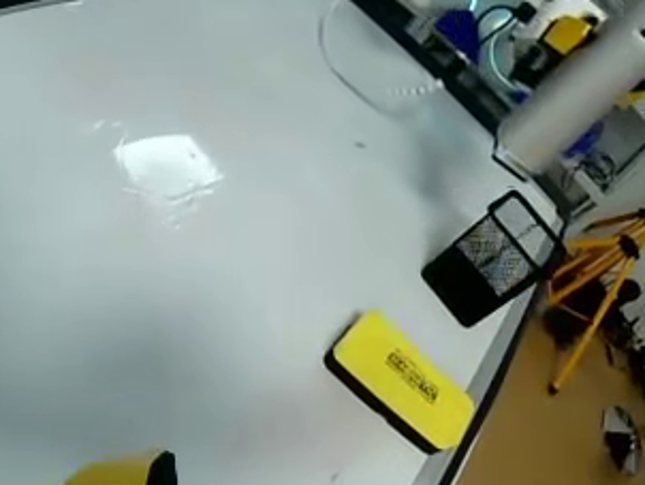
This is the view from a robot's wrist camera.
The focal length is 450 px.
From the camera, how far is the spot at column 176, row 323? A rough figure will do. 27 centimeters.
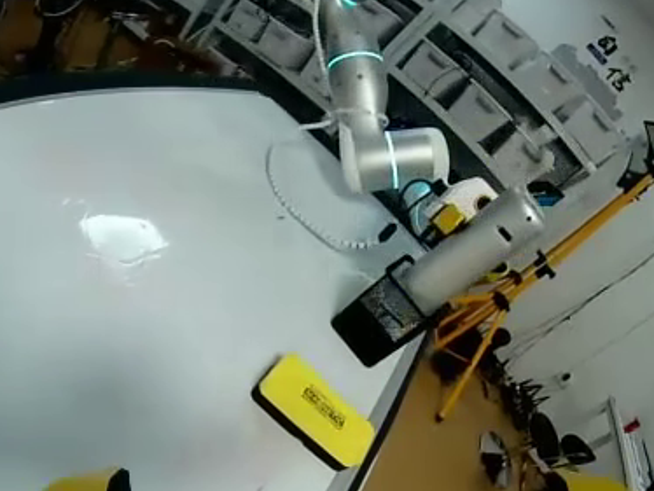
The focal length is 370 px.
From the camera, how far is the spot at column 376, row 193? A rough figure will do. 77 centimeters.
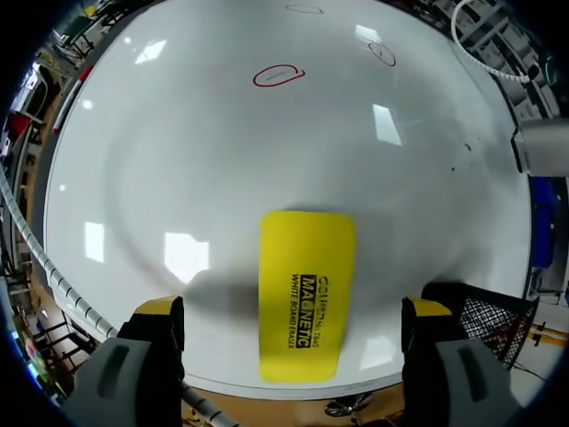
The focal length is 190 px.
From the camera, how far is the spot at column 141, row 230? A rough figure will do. 12 centimeters.
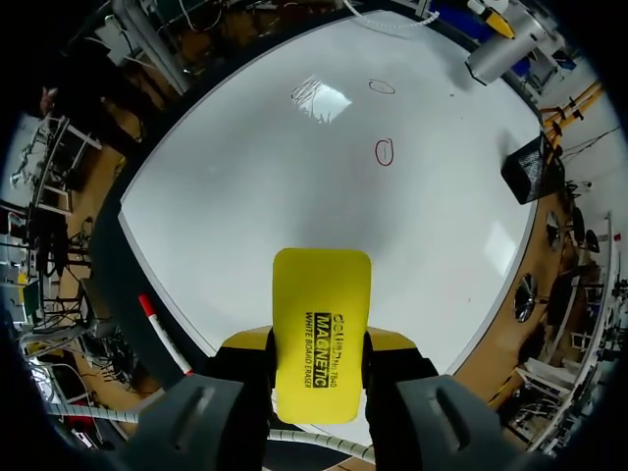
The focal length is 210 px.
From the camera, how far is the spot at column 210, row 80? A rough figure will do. 27 centimeters.
